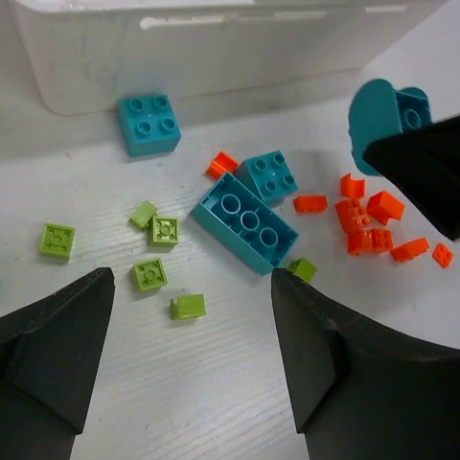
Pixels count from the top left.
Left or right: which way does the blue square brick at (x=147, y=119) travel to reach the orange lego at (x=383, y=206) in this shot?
Right.
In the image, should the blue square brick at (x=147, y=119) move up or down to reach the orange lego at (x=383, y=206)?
Down.
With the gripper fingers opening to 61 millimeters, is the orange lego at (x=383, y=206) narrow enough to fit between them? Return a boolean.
True
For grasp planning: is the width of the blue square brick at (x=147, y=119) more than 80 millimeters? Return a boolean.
False
